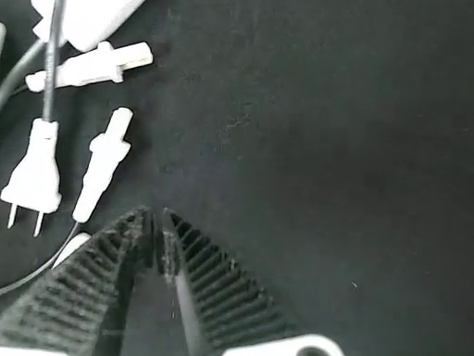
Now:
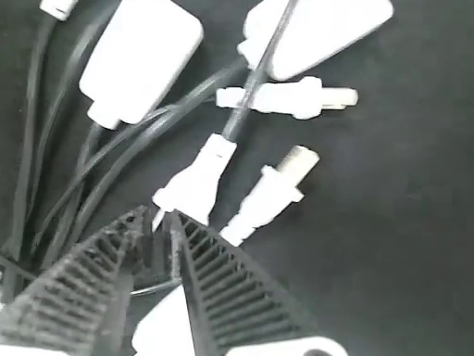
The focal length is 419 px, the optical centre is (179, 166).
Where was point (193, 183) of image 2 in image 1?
[33, 170]
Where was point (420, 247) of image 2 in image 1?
[260, 168]
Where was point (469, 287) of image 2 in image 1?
[315, 192]
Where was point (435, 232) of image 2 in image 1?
[269, 151]
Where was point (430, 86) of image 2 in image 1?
[226, 21]
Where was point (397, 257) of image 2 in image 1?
[243, 183]
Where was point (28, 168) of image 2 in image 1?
out of view
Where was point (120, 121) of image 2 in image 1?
out of view
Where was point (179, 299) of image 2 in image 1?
hidden
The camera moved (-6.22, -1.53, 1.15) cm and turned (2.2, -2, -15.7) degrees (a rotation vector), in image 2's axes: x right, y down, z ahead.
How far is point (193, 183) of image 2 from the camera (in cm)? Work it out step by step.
Same point in image 1: (33, 170)
Lens distortion: small
With the camera's turn undone = (33, 170) rotated by (-2.2, 2, 15.7) degrees = (51, 149)
Shift in x = 51 - 193 = -142 px
Pixels from centre = 51 - 179 = -128 px
Depth = (focal length × move right - pixels from centre × move ahead) / shift = (419 × (-6.22) - (-128) × 1.15) / (-142) = (-2606.18 - (-147.2)) / (-142) = -2458.98 / (-142) = 17.3 cm
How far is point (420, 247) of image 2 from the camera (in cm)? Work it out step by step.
Same point in image 1: (260, 168)
Lens distortion: small
With the camera's turn undone = (260, 168) rotated by (-2.2, 2, 15.7) degrees = (269, 208)
Shift in x = 269 - 420 = -151 px
Pixels from centre = 269 - 179 = 90 px
Depth = (focal length × move right - pixels from centre × move ahead) / shift = (419 × (-6.22) - 90 × 1.15) / (-151) = (-2606.18 - 103.5) / (-151) = -2709.68 / (-151) = 17.9 cm
